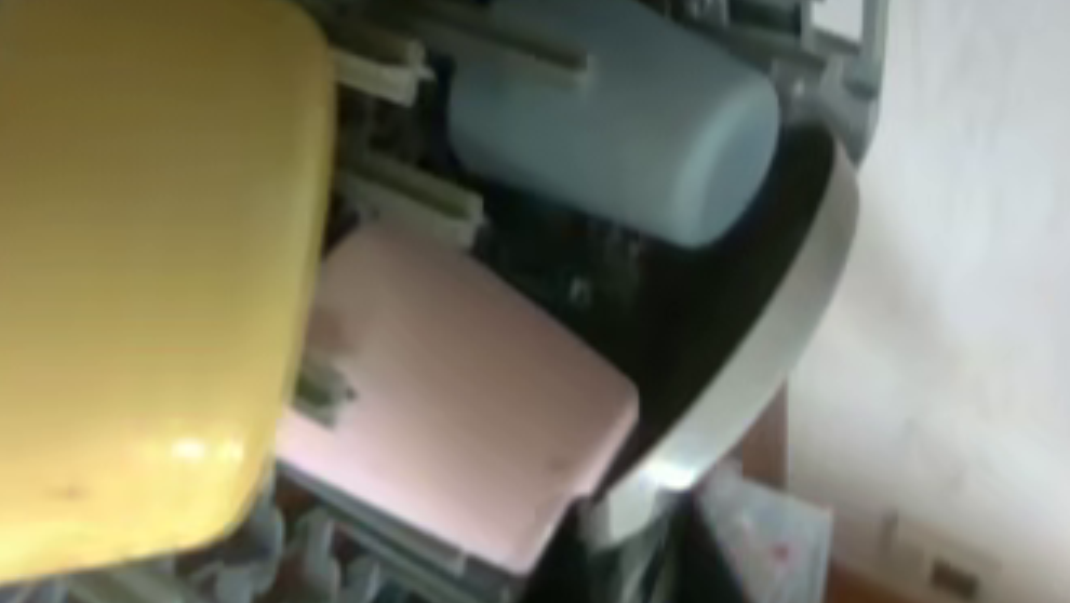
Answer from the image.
Question: Say the depth of the light-blue cup.
Answer: 304mm

Question: Report the longest visible dimension of the light-blue cup.
Answer: 100mm

Question: Find the true width of the light-blue cup.
Answer: 66mm

